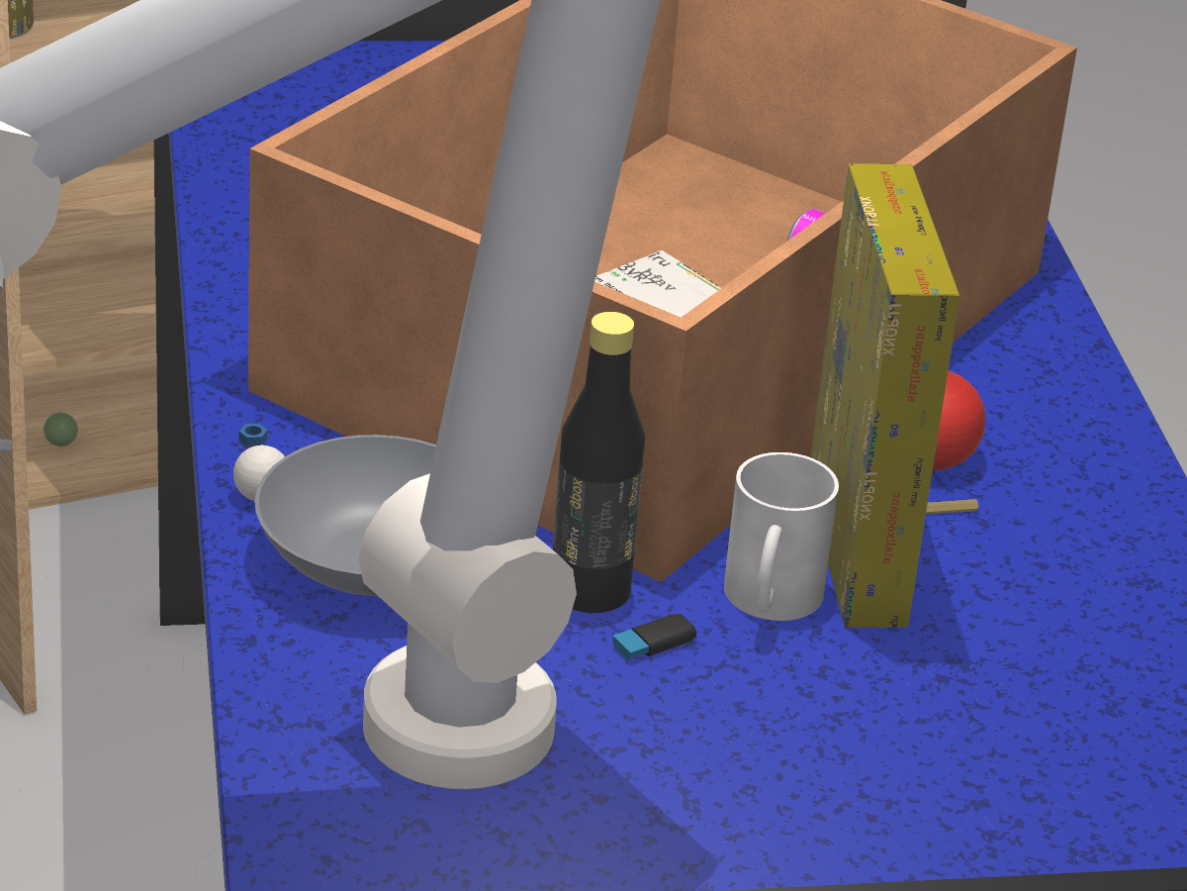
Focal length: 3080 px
Find the distance between the nut at (252, 435) and the camera. Use a full sentence.
Answer: From the viewpoint of this photo, the nut at (252, 435) is 2.40 meters away.
Estimate the distance between the camera and pixel (242, 268). Use a full sentence.
Answer: Seen from the camera, pixel (242, 268) lies at a depth of 2.63 meters.
How far off is the box at (883, 389) from whoever took this picture? Use a full sentence.
Answer: The scene depth at the box at (883, 389) is 2.15 meters.
is the mug at (780, 536) nearer to camera compared to pixel (409, 50)
Write 1 for yes and 0 for no.
Answer: 1
please estimate depth for pixel (472, 261)
Use a full sentence.
Answer: The camera's distance to pixel (472, 261) comes out to 2.27 meters.
Find which of the plug at (655, 637) and pixel (180, 125) lies farther from the camera. Use a full sentence.
Answer: Between the plug at (655, 637) and pixel (180, 125), the more distant from the lens is the plug at (655, 637).
Find the real distance, not the image one, between the nut at (252, 435) and the plug at (655, 637). Use a full sentence.
Answer: A straight line from the nut at (252, 435) to the plug at (655, 637) would be 0.39 meters long.
What's the distance to pixel (370, 284) from the camera position? Use a full sentence.
Answer: The camera's distance to pixel (370, 284) comes out to 2.34 meters.
